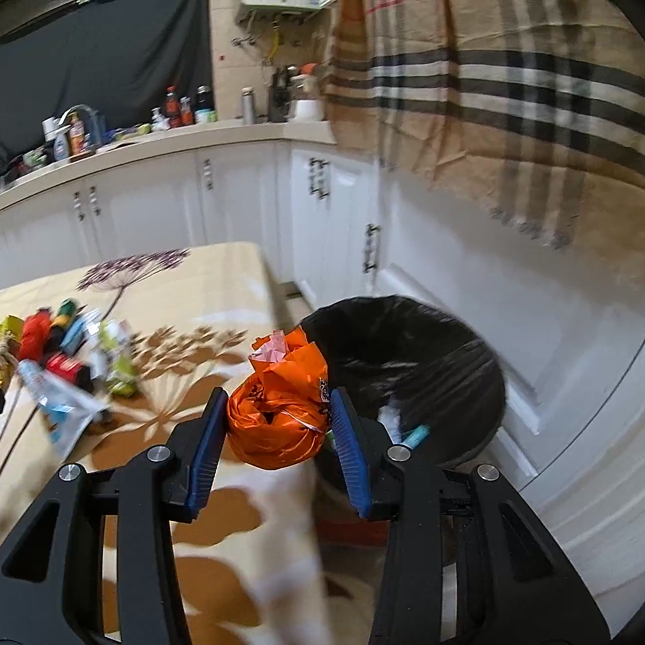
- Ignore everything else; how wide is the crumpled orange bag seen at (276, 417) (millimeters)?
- I'd say 37 mm.
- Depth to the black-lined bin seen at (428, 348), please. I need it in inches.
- I'd say 16.2 in.
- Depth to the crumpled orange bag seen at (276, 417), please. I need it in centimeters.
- The depth is 10.9 cm.
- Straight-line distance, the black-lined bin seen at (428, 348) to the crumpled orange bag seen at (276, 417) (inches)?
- Roughly 14.7 in.
